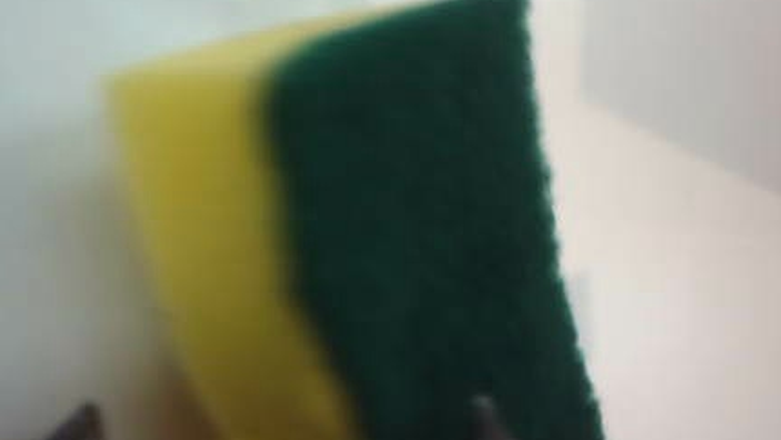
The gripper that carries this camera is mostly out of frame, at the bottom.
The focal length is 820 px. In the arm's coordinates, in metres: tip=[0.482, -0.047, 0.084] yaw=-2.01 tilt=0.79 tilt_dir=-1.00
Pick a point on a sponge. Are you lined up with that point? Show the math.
Sponge: at (367, 270)
Going straight down, the gripper lands at: (180, 373)
Gap right in the picture ≈ 0.023 m
Gap up in the picture ≈ 0.017 m
Picture right, in the arm's axes = (cos(yaw), sin(yaw)) = (cos(-2.01), sin(-2.01)) = (-0.425, -0.905)
Picture up, in the arm's axes = (-sin(yaw), cos(yaw)) = (0.905, -0.425)
Move = gap right × picture right + gap up × picture up = 0.023 × (-0.425, -0.905) + 0.017 × (0.905, -0.425) = (0.006, -0.028) m
Goal = tip + move = (0.482, -0.047) + (0.006, -0.028) = (0.488, -0.075) m
Length of the move = √(0.006² + (-0.028)²) = 0.029 m
Lined up (within 0.02 m)? 0.029 ≥ 0.02, so no
